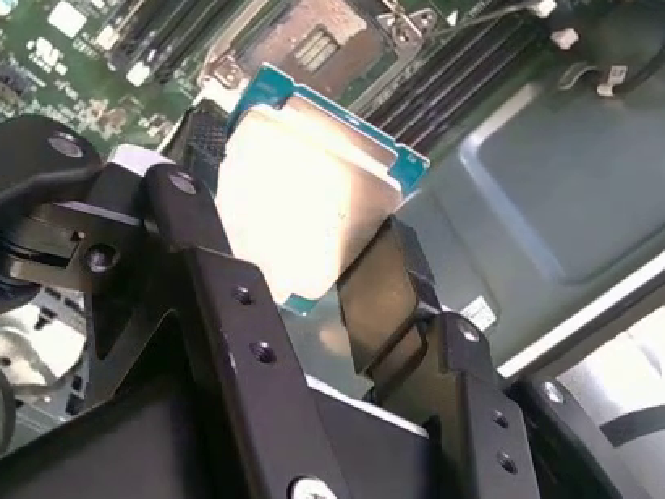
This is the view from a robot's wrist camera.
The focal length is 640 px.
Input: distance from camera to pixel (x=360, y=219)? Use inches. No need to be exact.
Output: Around 6 inches
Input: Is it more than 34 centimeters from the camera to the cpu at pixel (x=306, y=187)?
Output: No
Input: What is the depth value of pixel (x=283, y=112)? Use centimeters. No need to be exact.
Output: Around 13 centimeters
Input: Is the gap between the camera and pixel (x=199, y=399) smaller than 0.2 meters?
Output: Yes
